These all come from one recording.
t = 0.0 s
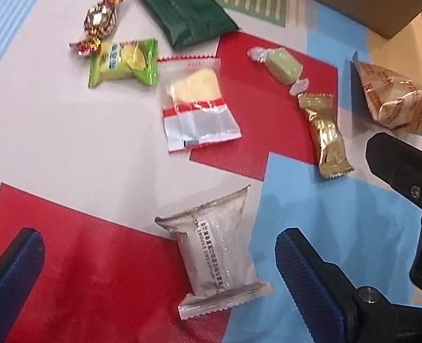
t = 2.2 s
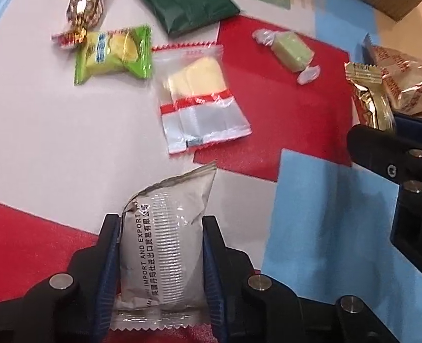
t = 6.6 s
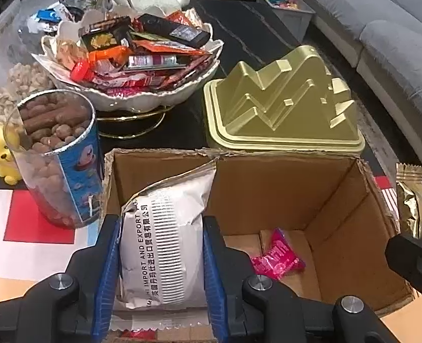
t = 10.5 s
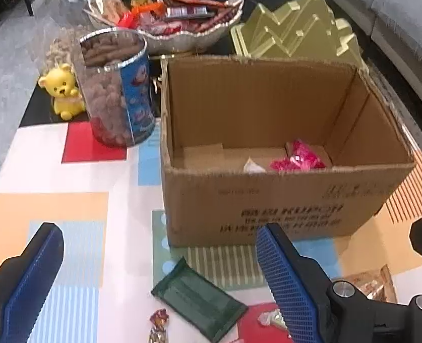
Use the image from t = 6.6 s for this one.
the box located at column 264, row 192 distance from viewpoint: 304 millimeters
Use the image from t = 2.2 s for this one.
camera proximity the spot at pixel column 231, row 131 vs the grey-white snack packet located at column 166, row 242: The grey-white snack packet located at column 166, row 242
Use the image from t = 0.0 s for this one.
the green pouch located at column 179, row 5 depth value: 197 millimeters
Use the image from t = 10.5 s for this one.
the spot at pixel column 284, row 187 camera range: 245 millimeters
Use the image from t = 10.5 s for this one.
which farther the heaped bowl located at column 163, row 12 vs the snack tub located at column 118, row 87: The heaped bowl
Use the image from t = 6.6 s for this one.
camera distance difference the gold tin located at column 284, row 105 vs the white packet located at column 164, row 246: 232 millimeters
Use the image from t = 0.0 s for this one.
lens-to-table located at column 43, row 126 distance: 168 millimeters
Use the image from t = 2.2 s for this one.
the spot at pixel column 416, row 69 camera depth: 169 millimeters
